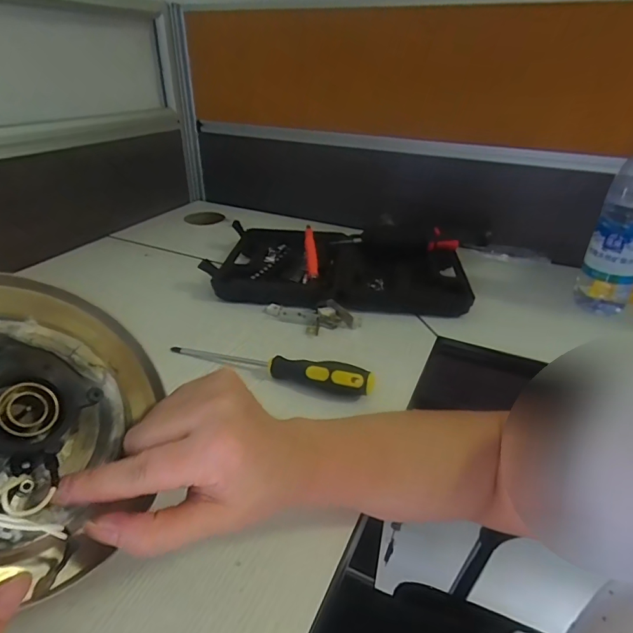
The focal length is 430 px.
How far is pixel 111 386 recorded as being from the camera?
24.0 centimetres

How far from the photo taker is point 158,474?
0.20 m

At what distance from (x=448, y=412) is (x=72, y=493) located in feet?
0.91

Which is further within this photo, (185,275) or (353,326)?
(185,275)

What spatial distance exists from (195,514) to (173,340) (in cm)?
30.7

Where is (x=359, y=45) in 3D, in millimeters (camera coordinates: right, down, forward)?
(61, -387, 619)

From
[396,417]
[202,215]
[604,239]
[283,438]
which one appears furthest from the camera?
[202,215]

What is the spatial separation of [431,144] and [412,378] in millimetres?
410

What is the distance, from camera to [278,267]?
23.48 inches

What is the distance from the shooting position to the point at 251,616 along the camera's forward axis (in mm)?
256

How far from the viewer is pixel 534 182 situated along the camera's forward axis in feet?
2.08

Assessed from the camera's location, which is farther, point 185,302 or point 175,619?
point 185,302

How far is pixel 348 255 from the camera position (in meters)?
0.66

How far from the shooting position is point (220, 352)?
1.522 feet

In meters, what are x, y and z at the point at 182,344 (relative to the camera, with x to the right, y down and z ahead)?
(-0.148, 0.031, 0.478)

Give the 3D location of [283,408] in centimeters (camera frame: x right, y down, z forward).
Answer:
(-3.2, 9.2, 42.9)

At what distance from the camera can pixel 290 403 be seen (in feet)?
1.41

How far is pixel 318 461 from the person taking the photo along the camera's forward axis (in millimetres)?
257

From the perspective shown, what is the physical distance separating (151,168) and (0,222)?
0.28 m

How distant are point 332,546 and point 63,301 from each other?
232 millimetres

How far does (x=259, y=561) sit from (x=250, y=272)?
38.7 centimetres

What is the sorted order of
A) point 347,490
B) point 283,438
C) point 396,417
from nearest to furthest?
1. point 283,438
2. point 347,490
3. point 396,417

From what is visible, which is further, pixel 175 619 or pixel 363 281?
pixel 363 281
